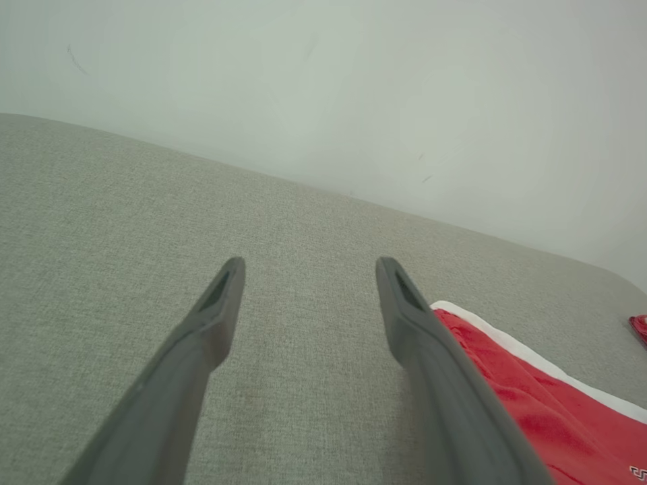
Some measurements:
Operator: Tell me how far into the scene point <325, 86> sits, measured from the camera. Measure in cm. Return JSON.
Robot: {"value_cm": 46.8}
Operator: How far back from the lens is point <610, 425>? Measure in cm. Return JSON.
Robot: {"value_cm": 25.6}
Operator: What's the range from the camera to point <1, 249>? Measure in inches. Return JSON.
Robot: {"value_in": 7.6}
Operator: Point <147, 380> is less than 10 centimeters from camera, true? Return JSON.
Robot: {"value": true}
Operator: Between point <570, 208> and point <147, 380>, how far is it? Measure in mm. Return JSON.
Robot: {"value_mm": 782}
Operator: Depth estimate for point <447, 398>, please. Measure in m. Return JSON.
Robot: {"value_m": 0.064}
